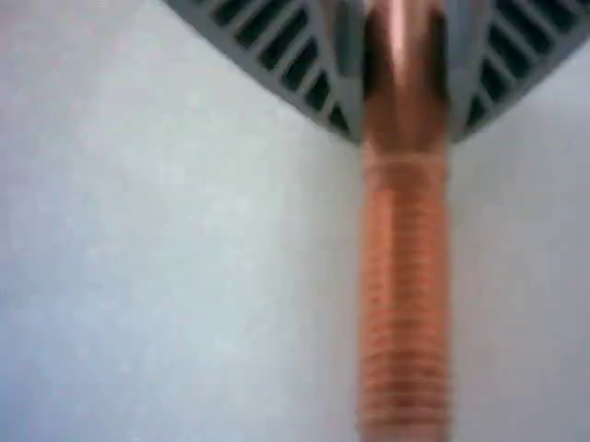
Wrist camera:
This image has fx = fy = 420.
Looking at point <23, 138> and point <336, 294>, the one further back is point <336, 294>.
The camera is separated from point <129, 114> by 10.8 cm.
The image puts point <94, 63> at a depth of 10.3 cm.
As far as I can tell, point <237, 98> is 10.5 cm from the camera.
